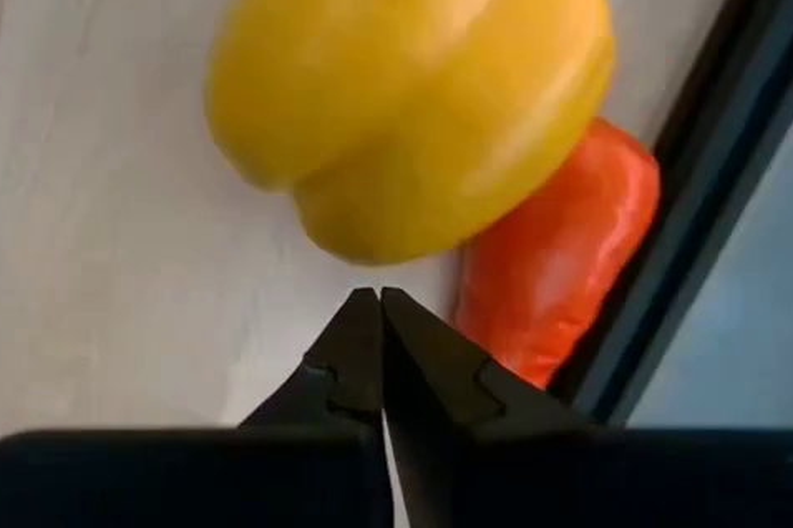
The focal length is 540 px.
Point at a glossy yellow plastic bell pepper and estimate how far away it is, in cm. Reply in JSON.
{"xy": [413, 48], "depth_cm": 8.8}
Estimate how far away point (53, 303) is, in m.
0.170
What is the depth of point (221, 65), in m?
0.107
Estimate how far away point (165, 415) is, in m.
0.179
